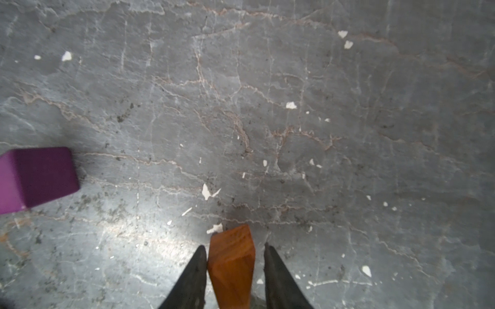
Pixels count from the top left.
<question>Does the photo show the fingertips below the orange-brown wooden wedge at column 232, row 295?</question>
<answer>No</answer>
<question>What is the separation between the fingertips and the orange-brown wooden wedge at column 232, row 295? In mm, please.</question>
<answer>Roughly 18 millimeters</answer>
